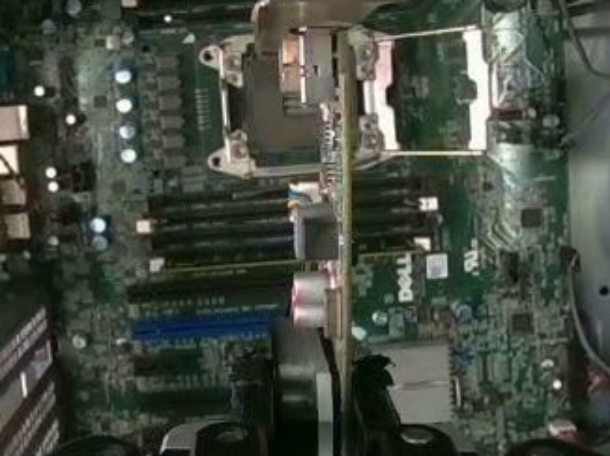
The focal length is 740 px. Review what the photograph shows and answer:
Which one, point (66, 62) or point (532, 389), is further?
point (532, 389)

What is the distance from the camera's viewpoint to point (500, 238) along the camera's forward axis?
410 millimetres

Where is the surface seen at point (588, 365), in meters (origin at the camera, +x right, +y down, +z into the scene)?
(0.157, 0.076, 0.424)

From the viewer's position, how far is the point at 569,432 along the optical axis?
0.429 meters

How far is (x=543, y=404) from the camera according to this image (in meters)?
0.429

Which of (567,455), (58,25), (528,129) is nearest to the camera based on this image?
(567,455)

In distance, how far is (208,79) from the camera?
382mm

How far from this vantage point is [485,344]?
420mm

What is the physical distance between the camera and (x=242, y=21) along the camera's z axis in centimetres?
37.8

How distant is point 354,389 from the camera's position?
0.465 feet

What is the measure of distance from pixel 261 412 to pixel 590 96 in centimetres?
33.8

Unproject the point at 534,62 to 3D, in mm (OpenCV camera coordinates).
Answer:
(122, -89, 393)

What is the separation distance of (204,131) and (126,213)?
0.201ft

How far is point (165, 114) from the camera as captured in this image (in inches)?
14.92

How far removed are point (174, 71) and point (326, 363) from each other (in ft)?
0.868

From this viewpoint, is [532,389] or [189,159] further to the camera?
[532,389]

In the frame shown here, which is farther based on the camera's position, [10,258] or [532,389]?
[532,389]

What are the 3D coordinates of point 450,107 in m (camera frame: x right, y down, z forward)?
(0.077, -0.065, 0.394)

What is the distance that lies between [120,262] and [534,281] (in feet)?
0.743

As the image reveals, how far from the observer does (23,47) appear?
37.3 centimetres

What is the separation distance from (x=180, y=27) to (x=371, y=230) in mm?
148

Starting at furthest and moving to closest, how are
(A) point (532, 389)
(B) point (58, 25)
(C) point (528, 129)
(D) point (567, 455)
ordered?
(A) point (532, 389) > (C) point (528, 129) > (B) point (58, 25) > (D) point (567, 455)
